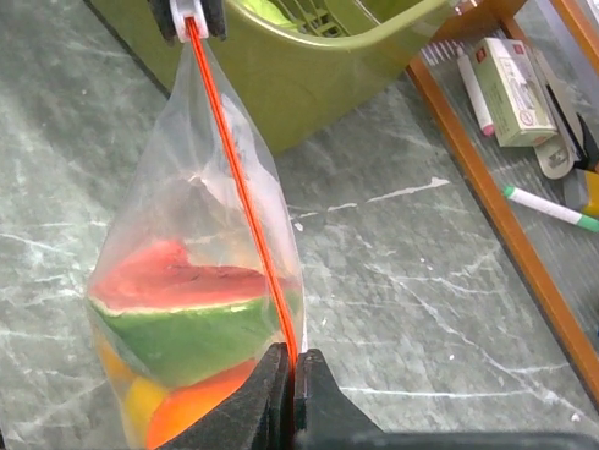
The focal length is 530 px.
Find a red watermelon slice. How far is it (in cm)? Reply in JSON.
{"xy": [187, 312], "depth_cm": 19.9}
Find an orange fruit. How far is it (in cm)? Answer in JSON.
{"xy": [198, 398], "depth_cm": 20.7}
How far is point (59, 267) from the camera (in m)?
0.383
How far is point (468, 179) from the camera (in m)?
0.548
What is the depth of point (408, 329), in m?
0.467
